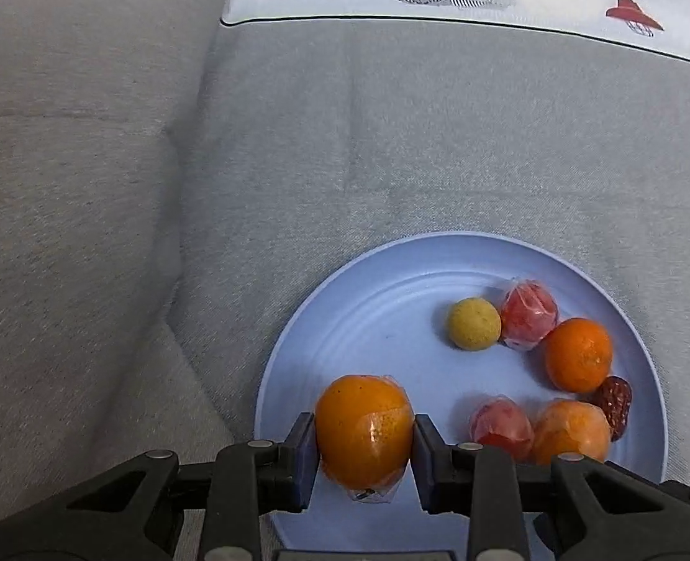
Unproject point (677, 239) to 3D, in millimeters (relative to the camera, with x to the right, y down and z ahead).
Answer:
(227, -32, 257)

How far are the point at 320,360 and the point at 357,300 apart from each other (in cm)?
3.5

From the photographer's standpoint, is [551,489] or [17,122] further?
[17,122]

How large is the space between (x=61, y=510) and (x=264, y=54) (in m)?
0.364

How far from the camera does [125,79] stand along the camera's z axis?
18.7cm

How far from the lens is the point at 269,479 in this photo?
0.096 meters

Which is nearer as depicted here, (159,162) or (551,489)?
(551,489)

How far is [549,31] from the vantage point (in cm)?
36.6

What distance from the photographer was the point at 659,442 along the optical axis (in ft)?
0.584

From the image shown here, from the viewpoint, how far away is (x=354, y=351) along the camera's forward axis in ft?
0.726

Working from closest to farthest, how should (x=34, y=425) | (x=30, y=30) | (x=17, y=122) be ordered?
1. (x=34, y=425)
2. (x=17, y=122)
3. (x=30, y=30)

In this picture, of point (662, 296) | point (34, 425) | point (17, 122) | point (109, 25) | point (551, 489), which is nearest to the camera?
point (551, 489)

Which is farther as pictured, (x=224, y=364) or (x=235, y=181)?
(x=235, y=181)

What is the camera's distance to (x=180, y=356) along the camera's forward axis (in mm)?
221

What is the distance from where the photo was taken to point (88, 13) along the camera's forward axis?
18.4cm

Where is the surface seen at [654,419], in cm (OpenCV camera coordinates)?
(15.4, 6.7, 18.5)

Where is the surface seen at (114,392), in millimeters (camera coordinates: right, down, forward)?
(-94, 43, 166)

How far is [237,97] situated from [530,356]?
0.268 m

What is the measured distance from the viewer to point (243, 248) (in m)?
0.262

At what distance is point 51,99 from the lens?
0.157m

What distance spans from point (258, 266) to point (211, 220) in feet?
0.153

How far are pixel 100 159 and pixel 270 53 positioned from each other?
0.231m

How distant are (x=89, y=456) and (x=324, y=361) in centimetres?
11.5
